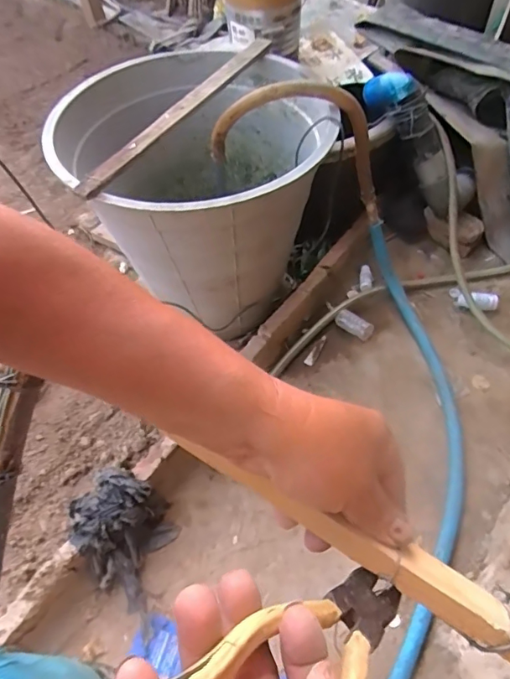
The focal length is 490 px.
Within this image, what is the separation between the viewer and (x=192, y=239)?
127.5 cm

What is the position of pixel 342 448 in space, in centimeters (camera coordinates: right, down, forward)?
(4.8, 5.9, 26.6)

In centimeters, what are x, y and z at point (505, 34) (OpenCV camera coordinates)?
(115.5, -140.7, 226.2)

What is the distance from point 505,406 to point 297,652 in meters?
1.543

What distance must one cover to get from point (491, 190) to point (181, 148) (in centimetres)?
123.6

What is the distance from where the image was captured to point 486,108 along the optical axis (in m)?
2.033

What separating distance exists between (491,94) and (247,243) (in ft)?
4.631

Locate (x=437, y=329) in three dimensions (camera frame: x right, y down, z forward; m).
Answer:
(0.657, -0.038, 1.766)

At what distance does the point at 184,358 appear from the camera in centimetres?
25.9

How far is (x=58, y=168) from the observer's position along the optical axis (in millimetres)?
1217

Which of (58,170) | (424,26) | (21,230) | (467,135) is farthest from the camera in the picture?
(424,26)

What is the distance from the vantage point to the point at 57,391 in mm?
1856

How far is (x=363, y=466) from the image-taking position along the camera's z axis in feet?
0.888

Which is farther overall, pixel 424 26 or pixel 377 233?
pixel 424 26

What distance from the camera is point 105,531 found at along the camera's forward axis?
4.040 ft

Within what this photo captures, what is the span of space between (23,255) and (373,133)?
6.057 feet

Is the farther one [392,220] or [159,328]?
[392,220]

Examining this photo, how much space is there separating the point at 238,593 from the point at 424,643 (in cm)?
115.7

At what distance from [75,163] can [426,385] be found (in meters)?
1.338

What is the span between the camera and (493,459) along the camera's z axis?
1.434 m

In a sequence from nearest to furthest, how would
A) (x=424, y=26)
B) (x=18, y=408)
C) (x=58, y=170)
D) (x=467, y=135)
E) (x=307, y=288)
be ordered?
(x=18, y=408), (x=58, y=170), (x=307, y=288), (x=467, y=135), (x=424, y=26)

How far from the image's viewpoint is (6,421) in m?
0.375

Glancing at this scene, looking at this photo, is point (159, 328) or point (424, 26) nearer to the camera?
point (159, 328)
